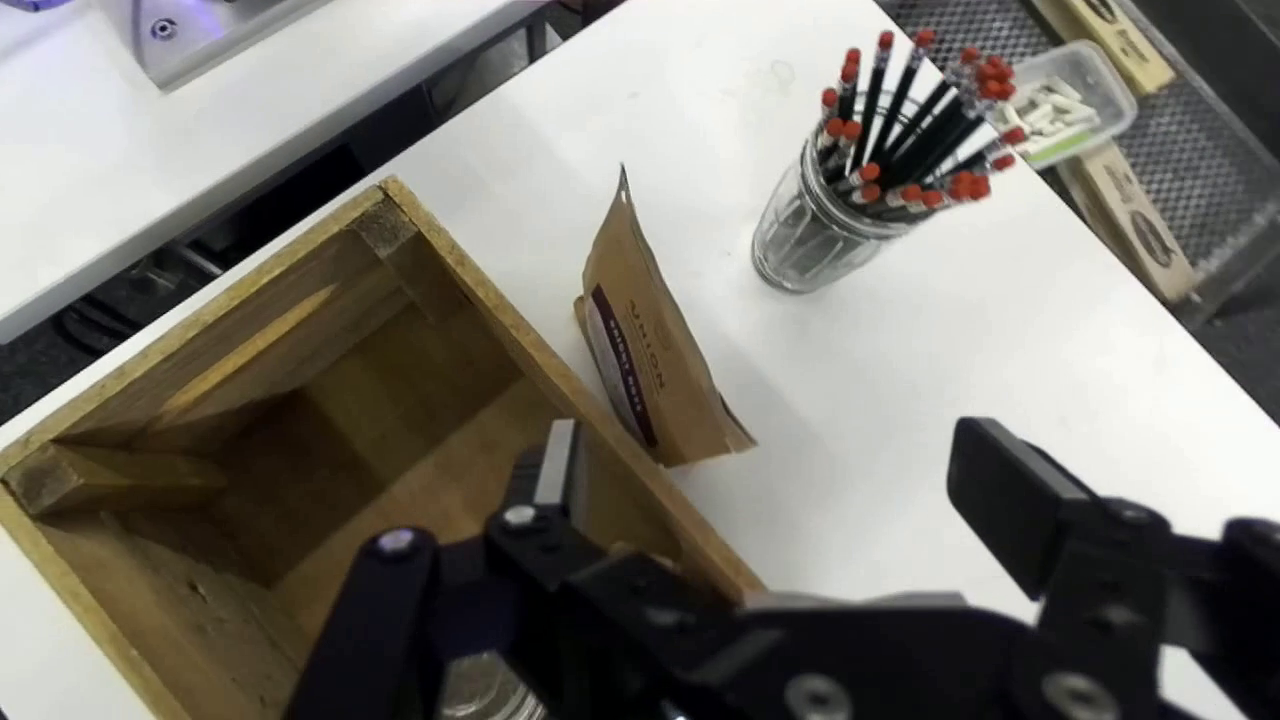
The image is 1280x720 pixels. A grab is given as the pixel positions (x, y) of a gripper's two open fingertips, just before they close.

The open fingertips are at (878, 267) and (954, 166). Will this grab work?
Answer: Yes

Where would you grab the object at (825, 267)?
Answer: [[809, 124], [934, 252]]

